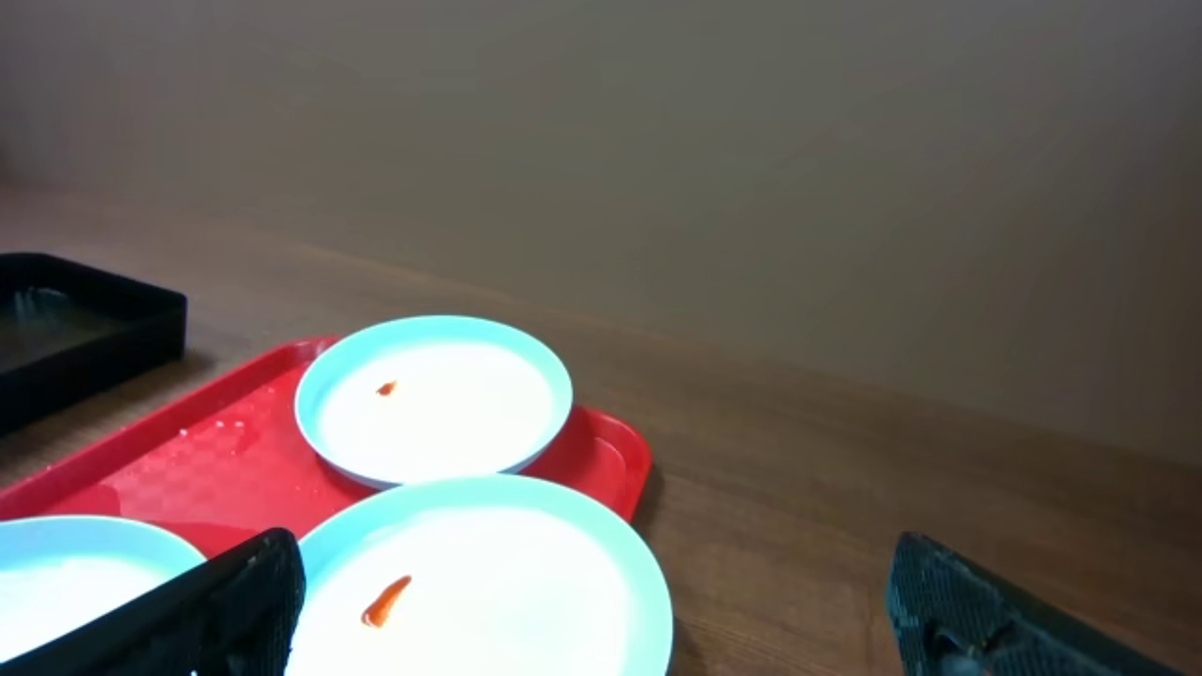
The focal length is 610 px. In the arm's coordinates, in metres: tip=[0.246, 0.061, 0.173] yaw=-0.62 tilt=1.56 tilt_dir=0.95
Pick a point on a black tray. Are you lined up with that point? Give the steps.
Black tray: at (64, 355)
Spot straight below the gripper: below the image
Offset right in the image ≈ -0.318 m
Offset up in the image ≈ 0.263 m
Image right, in the arm's axes = (cos(yaw), sin(yaw)) = (cos(-0.62), sin(-0.62)) = (0.814, -0.581)
Image up, in the arm's axes = (-sin(yaw), cos(yaw)) = (0.581, 0.814)
Move = offset right × image right + offset up × image up = -0.318 × (0.814, -0.581) + 0.263 × (0.581, 0.814) = (-0.106, 0.399) m
New position = tip + move = (0.246, 0.061) + (-0.106, 0.399) = (0.140, 0.460) m
Distance to move = √((-0.106)² + 0.399²) = 0.413 m
Lined up (within 0.02 m)? 0.413 ≥ 0.02, so no
